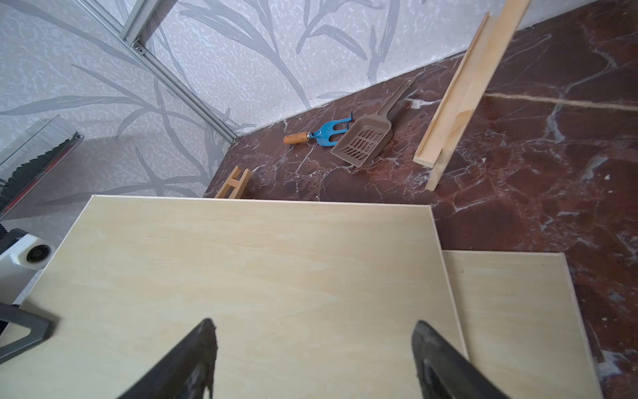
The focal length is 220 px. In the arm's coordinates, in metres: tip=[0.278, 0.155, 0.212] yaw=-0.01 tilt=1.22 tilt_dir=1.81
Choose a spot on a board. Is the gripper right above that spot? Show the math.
Board: pixel (315, 281)
Going straight down, the gripper lands at: (427, 368)
Error right in the image: about -0.074 m
Error up in the image: about 0.068 m
Image right, in the arm's axes = (cos(yaw), sin(yaw)) = (cos(-0.01), sin(-0.01)) = (1.000, -0.010)
Image up, in the arm's axes = (-sin(yaw), cos(yaw)) = (0.010, 1.000)
Move = error right * image right + error up * image up = -0.074 * (1.000, -0.010) + 0.068 * (0.010, 1.000) = (-0.073, 0.069) m
New position = tip + move = (0.278, 0.155) + (-0.073, 0.069) = (0.205, 0.224) m
Length of the move = sqrt((-0.073)^2 + 0.069^2) = 0.100 m
Lined up (within 0.02 m)? 0.100 >= 0.02, so no
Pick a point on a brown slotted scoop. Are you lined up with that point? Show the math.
Brown slotted scoop: pixel (366, 137)
Going straight down, the gripper lands at: (427, 368)
Error right in the image: about -0.006 m
Error up in the image: about 0.346 m
Image right, in the arm's axes = (cos(yaw), sin(yaw)) = (cos(-0.01), sin(-0.01)) = (1.000, -0.010)
Image up, in the arm's axes = (-sin(yaw), cos(yaw)) = (0.010, 1.000)
Move = error right * image right + error up * image up = -0.006 * (1.000, -0.010) + 0.346 * (0.010, 1.000) = (-0.003, 0.346) m
New position = tip + move = (0.278, 0.155) + (-0.003, 0.346) = (0.275, 0.501) m
Length of the move = sqrt((-0.003)^2 + 0.346^2) = 0.346 m
Lined up (within 0.02 m)? 0.346 >= 0.02, so no
